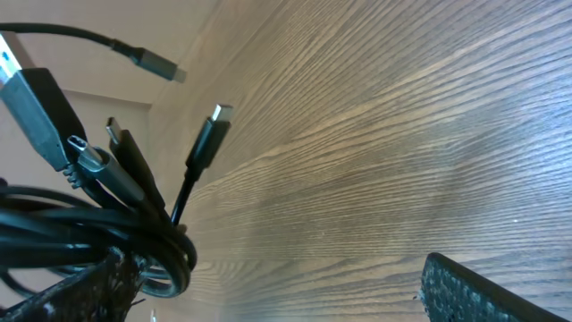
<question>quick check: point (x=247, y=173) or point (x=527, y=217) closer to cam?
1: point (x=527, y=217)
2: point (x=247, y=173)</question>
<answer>1: point (x=527, y=217)</answer>
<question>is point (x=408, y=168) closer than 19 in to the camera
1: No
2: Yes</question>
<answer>2: Yes</answer>
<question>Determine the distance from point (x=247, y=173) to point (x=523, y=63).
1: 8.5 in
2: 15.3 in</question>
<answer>2: 15.3 in</answer>
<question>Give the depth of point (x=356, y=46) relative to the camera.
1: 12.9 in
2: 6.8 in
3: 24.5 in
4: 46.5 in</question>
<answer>1: 12.9 in</answer>
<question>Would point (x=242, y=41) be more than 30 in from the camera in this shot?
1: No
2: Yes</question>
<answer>1: No</answer>
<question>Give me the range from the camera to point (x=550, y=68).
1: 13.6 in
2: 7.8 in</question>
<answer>2: 7.8 in</answer>
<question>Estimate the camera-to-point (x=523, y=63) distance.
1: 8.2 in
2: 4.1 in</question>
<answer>1: 8.2 in</answer>
